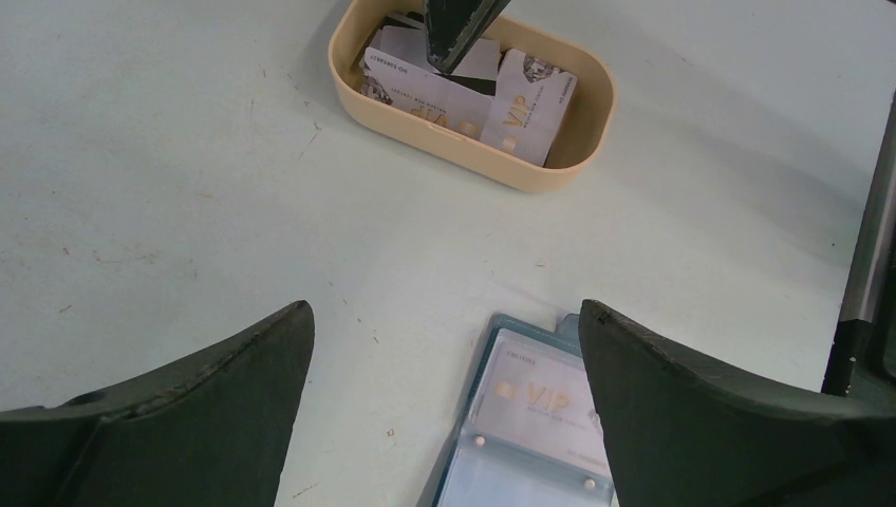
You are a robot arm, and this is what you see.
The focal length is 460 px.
From the camera's perspective, should a hand pushing the white credit card at pixel [536, 412] sideways toward the gripper start on its left or right side?
right
If I tell the robot to shift its gripper leftward in the camera frame, will that help it reach the white credit card at pixel [536, 412]?
no
